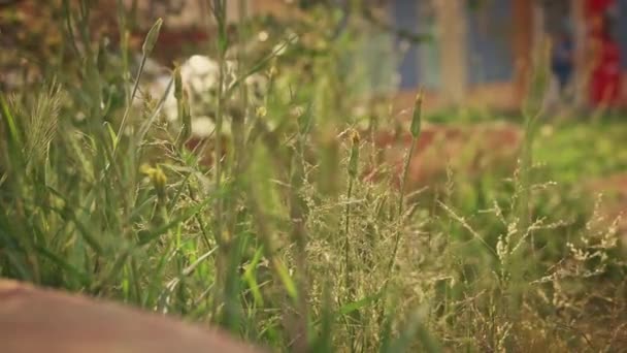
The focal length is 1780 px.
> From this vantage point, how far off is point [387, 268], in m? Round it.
1.3 m
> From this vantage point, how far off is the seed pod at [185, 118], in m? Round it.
1.3 m
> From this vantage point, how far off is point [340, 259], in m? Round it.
1.3 m
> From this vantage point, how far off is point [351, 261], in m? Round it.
1.3 m
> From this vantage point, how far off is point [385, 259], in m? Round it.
1.3 m
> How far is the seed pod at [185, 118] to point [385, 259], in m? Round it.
0.2 m
